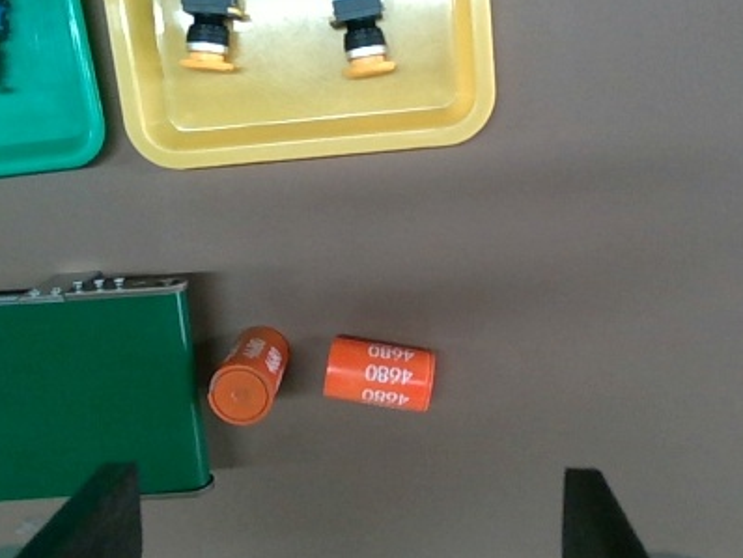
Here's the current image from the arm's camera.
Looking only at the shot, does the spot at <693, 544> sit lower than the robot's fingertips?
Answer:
yes
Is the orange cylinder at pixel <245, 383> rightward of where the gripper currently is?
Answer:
no
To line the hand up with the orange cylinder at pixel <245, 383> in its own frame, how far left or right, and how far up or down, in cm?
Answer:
left by 9.2 cm, down by 8.1 cm
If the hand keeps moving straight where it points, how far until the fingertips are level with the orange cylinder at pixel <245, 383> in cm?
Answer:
~30.4 cm
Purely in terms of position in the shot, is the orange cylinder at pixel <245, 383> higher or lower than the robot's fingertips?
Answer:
higher
